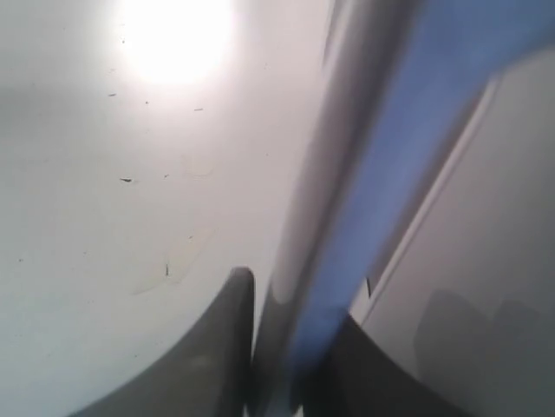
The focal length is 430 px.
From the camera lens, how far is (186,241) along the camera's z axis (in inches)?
11.04

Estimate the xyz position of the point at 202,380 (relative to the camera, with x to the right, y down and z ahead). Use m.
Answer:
(-0.012, 0.030, 0.067)

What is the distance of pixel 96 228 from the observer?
0.28 meters

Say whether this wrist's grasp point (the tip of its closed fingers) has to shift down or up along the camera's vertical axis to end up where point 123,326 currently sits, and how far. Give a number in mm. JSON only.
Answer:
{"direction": "down", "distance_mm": 42}

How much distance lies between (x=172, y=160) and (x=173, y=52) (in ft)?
0.56

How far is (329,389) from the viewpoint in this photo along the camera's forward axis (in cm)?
6.9

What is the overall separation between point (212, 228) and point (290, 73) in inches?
8.94

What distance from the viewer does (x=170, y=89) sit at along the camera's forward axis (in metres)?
0.41

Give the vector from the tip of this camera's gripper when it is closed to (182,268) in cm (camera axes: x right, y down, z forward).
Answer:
(-5.8, 1.7, 14.5)

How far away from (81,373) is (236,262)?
0.10 metres

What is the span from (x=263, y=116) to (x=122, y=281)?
19.9 cm

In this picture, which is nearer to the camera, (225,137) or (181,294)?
(181,294)

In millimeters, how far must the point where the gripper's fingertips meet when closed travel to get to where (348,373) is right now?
50

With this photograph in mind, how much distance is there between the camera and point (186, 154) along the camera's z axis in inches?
13.47

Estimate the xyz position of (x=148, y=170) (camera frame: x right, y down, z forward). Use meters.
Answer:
(-0.096, -0.014, 0.321)

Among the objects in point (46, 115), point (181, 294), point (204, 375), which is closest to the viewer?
point (204, 375)

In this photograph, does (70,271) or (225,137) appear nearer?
(70,271)

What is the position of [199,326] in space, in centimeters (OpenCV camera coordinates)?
(-1.5, 2.7, 8.6)

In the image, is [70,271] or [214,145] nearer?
[70,271]

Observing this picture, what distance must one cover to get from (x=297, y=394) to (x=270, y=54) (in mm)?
430

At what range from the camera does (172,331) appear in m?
0.24

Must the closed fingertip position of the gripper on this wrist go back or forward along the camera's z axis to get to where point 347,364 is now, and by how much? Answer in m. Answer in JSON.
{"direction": "back", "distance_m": 0.046}

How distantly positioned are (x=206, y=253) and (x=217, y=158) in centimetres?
9.4

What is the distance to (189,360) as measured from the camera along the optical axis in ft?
0.24

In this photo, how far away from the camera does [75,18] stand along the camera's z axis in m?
0.48

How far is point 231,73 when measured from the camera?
439 mm

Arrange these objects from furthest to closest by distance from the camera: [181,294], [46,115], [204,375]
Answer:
[46,115] → [181,294] → [204,375]
